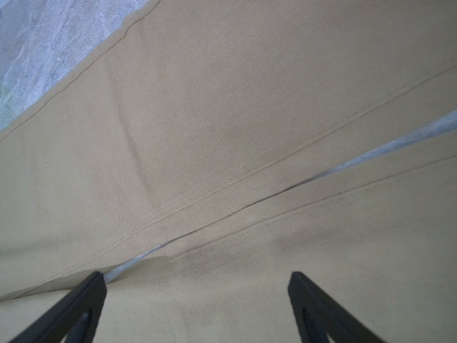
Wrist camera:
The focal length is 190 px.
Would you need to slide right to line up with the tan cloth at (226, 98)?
Yes.
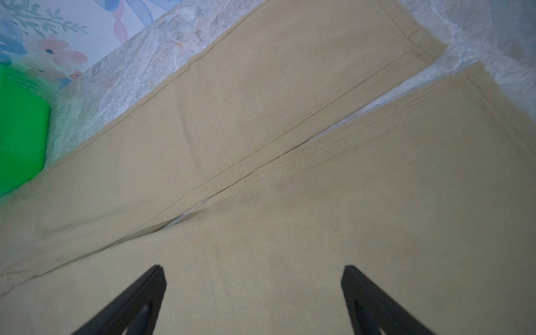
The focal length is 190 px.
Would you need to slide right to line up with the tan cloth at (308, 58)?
Yes.
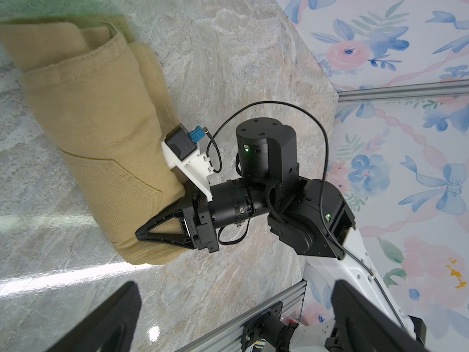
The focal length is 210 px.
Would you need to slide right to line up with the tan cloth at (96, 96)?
No.
